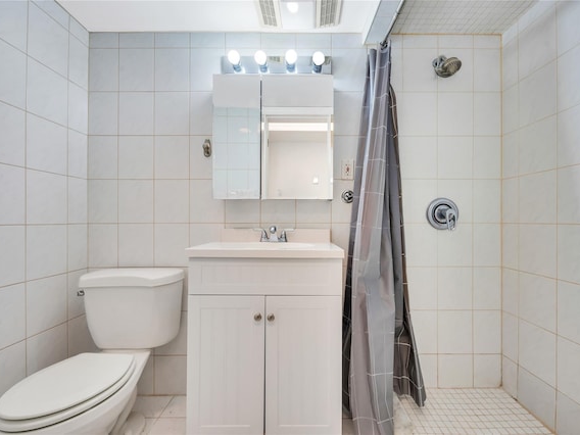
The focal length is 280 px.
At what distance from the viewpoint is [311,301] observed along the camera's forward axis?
121 cm

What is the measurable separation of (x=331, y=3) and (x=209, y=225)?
1323 millimetres

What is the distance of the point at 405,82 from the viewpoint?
1.63 m

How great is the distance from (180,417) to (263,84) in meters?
1.82

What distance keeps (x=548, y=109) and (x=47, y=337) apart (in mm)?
2678

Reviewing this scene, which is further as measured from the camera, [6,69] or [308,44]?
[308,44]

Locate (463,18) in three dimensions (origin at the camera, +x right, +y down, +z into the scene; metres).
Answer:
(0.95, -1.09, 1.49)

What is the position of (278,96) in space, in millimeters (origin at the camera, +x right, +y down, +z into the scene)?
(-62, -682, 1567)

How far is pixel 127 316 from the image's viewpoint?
1385 mm

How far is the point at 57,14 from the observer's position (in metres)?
1.47

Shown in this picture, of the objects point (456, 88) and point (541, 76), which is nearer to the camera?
point (541, 76)

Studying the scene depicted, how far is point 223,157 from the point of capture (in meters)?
1.59

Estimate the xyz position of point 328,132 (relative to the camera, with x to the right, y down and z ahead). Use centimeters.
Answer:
(22, -48, 157)

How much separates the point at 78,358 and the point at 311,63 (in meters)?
1.87

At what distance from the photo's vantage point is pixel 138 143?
1.67 metres

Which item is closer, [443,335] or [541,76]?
[541,76]

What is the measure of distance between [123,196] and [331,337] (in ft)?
4.63

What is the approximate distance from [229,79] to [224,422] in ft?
5.59

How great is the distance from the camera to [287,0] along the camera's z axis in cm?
136

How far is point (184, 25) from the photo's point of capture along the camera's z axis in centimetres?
159

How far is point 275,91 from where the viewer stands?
5.14ft
